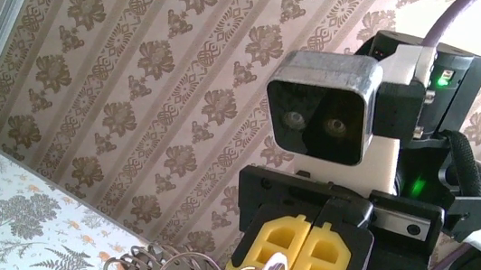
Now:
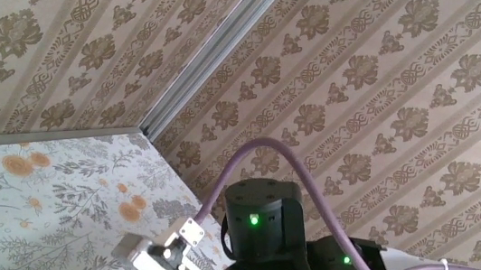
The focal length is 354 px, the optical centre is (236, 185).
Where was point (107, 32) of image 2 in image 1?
out of view
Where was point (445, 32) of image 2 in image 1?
out of view
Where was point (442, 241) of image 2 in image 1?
hidden
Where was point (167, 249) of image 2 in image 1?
moved
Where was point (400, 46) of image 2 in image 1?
out of view
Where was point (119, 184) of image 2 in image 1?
out of view
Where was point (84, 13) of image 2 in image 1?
out of view
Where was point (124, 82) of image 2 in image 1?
out of view
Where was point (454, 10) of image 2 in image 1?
out of view
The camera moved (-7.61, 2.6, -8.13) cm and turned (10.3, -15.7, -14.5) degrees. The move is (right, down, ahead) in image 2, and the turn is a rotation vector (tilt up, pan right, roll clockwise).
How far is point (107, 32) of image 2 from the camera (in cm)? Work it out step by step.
Same point in image 1: out of view, so can't triangulate
Depth by eye: about 53.1 cm
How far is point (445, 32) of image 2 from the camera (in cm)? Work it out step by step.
Same point in image 1: out of view, so can't triangulate
Depth by eye: about 63.6 cm
